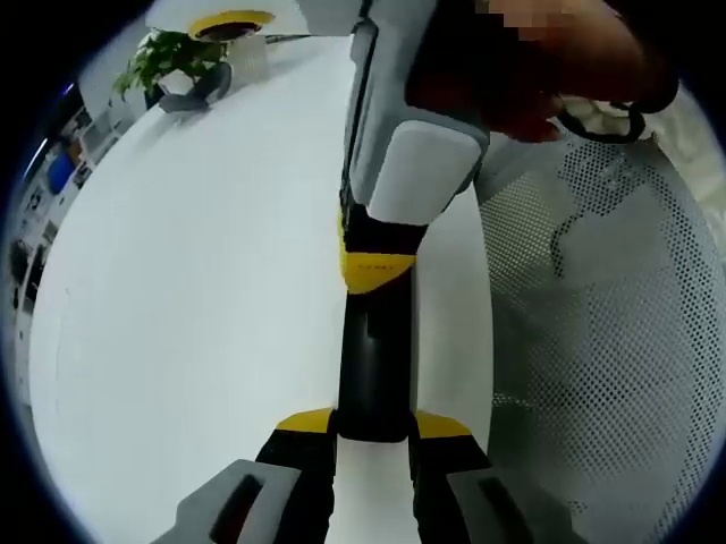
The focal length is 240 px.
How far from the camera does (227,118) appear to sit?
0.254 metres

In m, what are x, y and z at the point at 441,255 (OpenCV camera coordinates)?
(0.049, -0.026, 0.169)

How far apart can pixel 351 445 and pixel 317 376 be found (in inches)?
1.87

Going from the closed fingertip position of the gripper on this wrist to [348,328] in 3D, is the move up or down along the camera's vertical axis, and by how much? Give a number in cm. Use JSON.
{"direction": "up", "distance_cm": 2.9}

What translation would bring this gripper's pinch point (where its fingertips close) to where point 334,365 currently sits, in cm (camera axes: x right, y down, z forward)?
(-2.2, -0.5, 1.4)

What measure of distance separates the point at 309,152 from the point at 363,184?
0.200 metres

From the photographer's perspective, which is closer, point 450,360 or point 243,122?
point 450,360

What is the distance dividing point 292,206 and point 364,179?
5.77 inches

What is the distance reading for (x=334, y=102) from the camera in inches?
10.22

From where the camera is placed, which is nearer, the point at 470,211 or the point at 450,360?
the point at 450,360

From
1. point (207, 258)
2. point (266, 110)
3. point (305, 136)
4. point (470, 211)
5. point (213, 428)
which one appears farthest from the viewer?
point (266, 110)

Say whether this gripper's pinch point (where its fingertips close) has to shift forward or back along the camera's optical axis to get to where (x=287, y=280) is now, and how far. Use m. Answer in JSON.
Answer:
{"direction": "forward", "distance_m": 0.033}

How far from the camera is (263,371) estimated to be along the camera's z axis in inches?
5.26

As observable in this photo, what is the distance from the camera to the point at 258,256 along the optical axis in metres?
0.163

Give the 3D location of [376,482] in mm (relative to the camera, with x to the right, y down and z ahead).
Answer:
(1, 116, 111)

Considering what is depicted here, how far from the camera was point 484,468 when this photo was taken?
0.185 feet

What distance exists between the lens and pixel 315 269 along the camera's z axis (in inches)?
6.34

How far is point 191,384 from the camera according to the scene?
12.4 centimetres

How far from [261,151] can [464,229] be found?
22.6cm

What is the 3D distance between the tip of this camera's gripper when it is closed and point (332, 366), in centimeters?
2.7

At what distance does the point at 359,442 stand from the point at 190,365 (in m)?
0.129

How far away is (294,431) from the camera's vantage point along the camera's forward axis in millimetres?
81

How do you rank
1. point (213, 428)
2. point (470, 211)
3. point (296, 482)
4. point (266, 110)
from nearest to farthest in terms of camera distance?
point (296, 482) → point (213, 428) → point (470, 211) → point (266, 110)

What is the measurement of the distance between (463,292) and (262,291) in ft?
0.456

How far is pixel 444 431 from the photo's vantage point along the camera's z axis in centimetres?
8.5

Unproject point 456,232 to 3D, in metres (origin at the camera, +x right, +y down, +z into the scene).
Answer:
(0.065, -0.046, 0.178)

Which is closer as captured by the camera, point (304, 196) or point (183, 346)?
point (183, 346)
